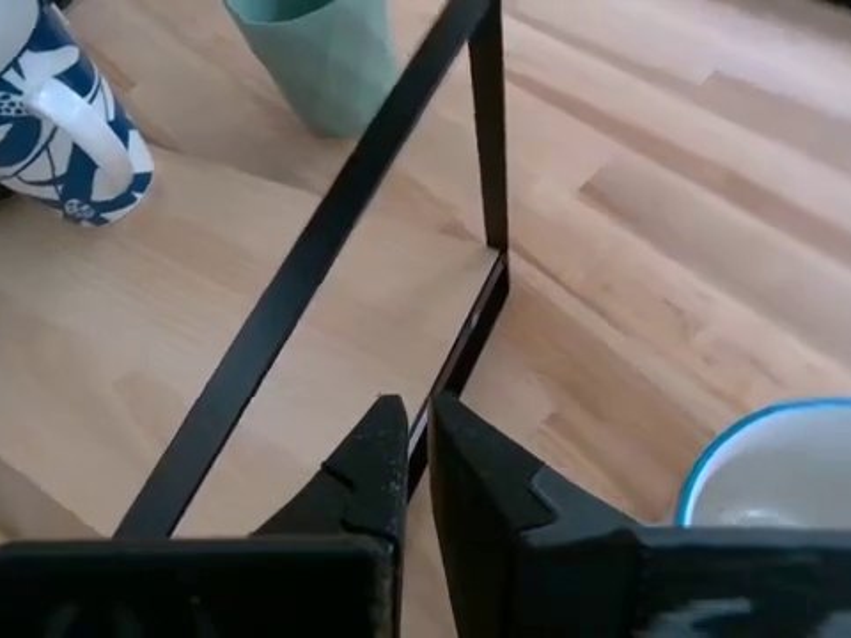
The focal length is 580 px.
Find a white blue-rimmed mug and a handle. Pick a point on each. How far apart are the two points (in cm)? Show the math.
White blue-rimmed mug: pixel (0, 85), depth: about 25.0 cm
Handle: pixel (55, 103), depth: about 27.0 cm
Difference in the image plane: about 1.4 cm
Depth difference = 27.0 - 25.0 = 2.0 cm
Distance = sqrt(difference in the image plane^2 + depth difference^2) = sqrt(1.4^2 + 2.0^2) = 2.4 cm
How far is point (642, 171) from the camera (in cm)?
31.5
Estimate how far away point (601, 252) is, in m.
0.30
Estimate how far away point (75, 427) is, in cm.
28.7
